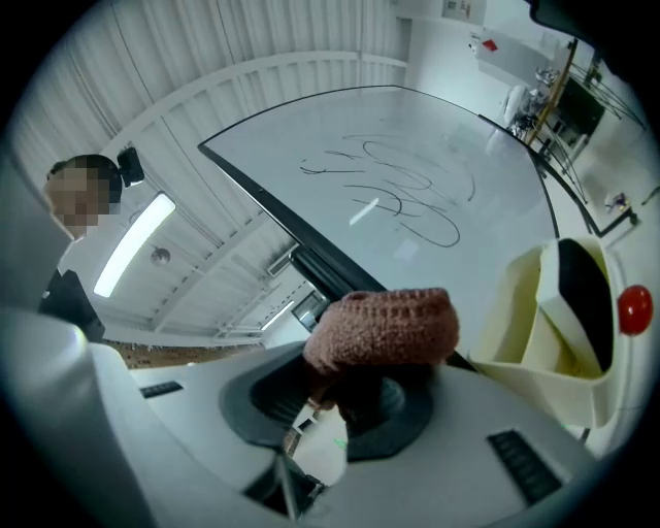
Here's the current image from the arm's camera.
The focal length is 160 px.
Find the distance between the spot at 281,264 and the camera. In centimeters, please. It's about 289 cm away.
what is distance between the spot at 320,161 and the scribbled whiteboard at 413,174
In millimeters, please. Around 127 mm.
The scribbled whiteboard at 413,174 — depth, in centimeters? It's roughly 18 cm from the lens.
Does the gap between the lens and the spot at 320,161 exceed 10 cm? yes
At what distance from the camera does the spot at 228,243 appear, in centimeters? Around 192 cm.
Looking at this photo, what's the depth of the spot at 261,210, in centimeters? I'd estimate 206 cm.
